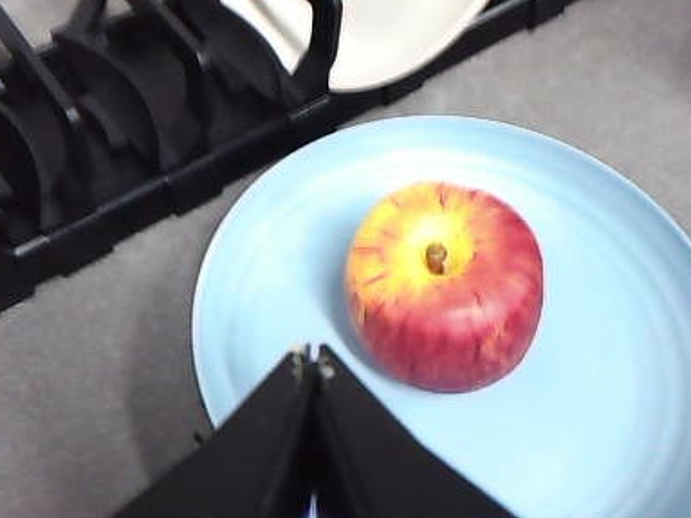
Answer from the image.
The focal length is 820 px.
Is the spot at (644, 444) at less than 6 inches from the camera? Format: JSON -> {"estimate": false}
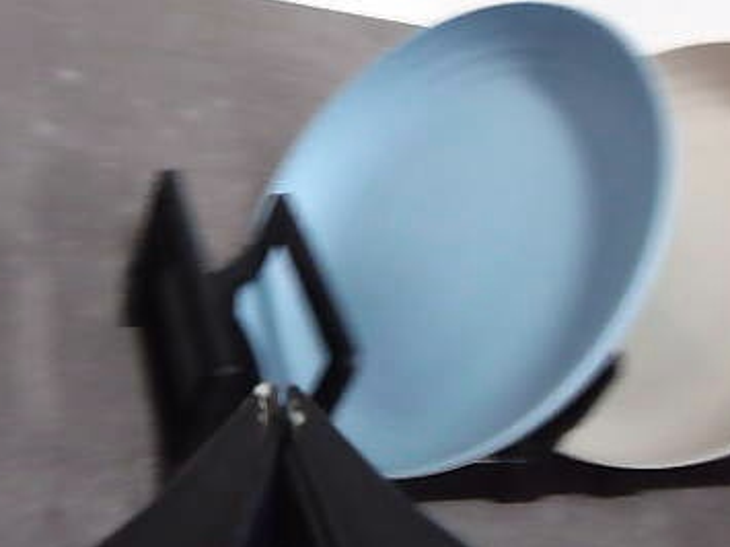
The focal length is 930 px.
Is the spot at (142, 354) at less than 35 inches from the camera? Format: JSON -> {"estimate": true}
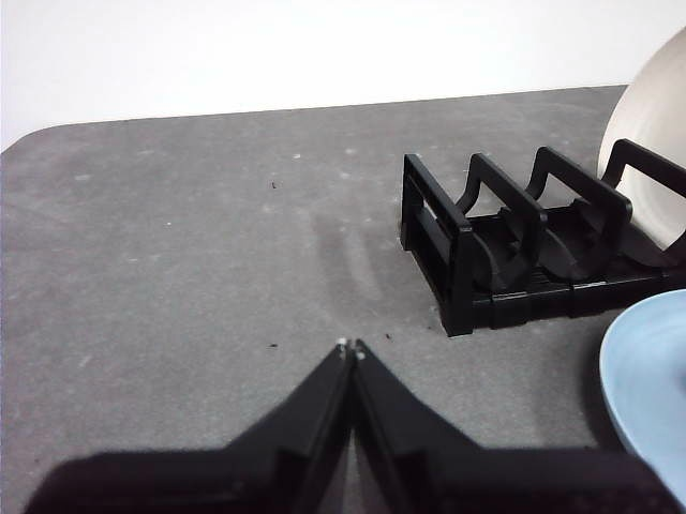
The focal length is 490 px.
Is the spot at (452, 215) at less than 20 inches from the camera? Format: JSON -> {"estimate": true}
